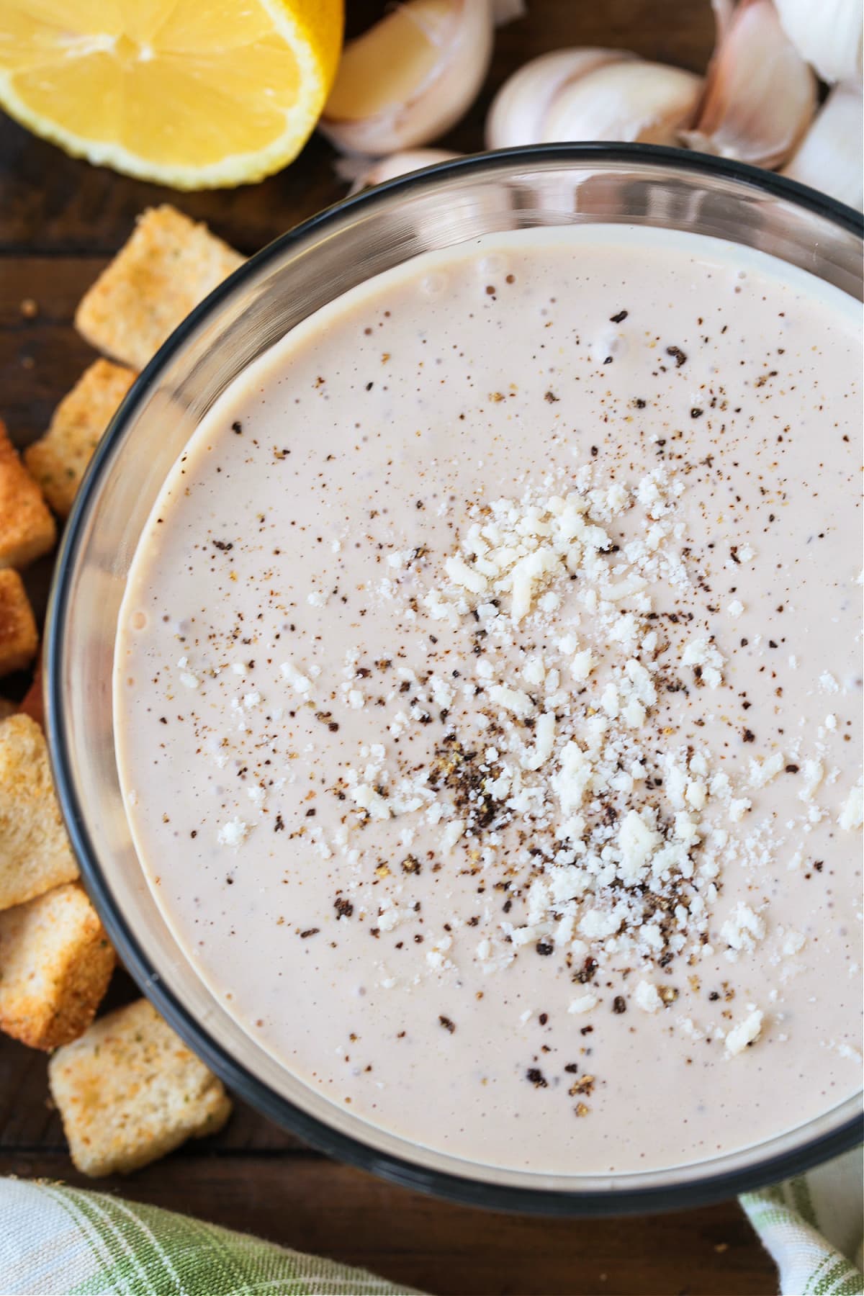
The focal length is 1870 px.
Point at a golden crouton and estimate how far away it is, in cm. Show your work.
Pixel: (132, 1091)
Opposite edges: (55, 1101), (220, 1082)
Size in the image = √((220 − 55)² + (1101 − 1082)²) = 166 px
True size ≈ 2.2 cm
Depth = focal length × true size / size in the image = 1870 × 2.2 / 166 = 24.8 cm
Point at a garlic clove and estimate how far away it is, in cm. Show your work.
Pixel: (625, 104)
Opposite edges: (546, 117), (700, 91)
Size in the image = √((700 − 546)² + (117 − 91)²) = 156 px
True size ≈ 2.0 cm
Depth = focal length × true size / size in the image = 1870 × 2.0 / 156 = 24.0 cm
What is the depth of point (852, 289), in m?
0.222
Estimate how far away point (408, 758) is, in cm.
21.3
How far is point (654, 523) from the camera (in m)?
0.212
